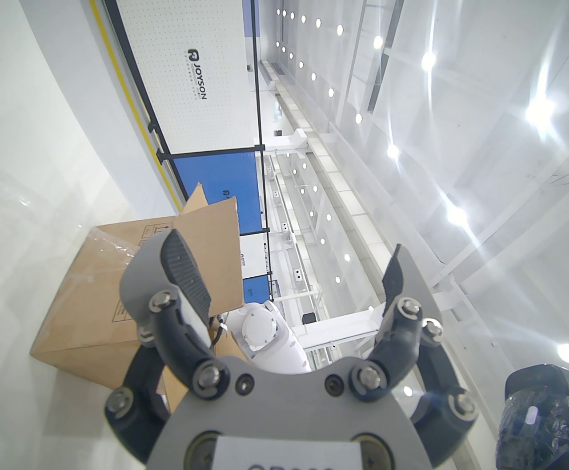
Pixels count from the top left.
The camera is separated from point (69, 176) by 34.3 cm.
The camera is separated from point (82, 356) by 25.8 cm.
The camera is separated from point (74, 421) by 27.0 cm.
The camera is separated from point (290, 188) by 833.2 cm.
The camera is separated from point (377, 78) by 444.0 cm.
